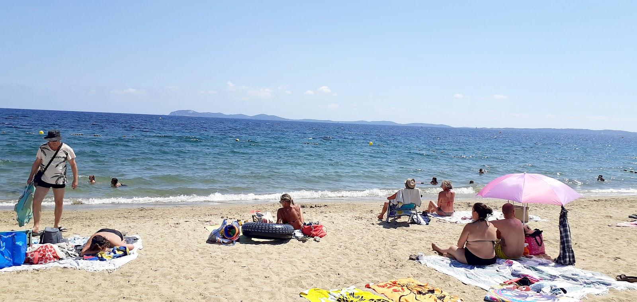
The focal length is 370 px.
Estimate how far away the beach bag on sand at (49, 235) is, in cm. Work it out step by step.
Edges: (40, 235), (62, 235)
Physical span ≈ 35.0 cm
Span in the image = 62 - 40 = 22 px
Depth = focal length * physical span / span in the image = 370 * 35.0 / 22 = 588.6 cm
